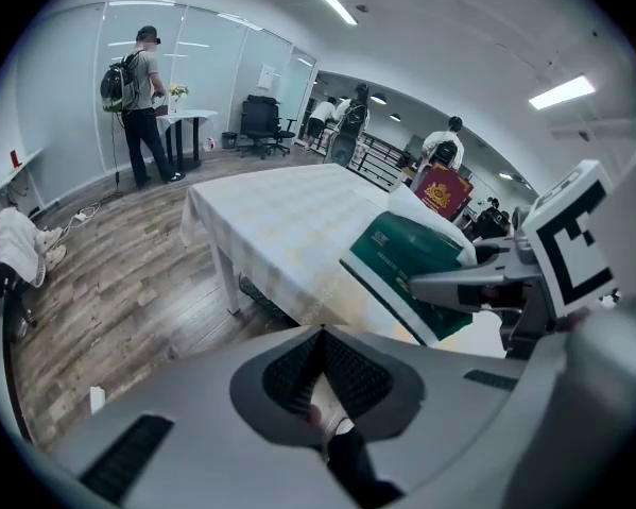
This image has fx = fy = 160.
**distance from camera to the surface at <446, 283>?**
Somewhere near 11 cm.

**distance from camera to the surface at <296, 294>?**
Somewhere near 27 cm.

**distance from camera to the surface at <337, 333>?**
Somewhere near 10 cm.

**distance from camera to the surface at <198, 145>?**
Somewhere near 177 cm.

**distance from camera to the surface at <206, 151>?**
Somewhere near 221 cm.

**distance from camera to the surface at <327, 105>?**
Somewhere near 286 cm.

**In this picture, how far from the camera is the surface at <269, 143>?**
I'd estimate 283 cm.

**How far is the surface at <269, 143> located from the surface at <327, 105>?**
168 cm or so.

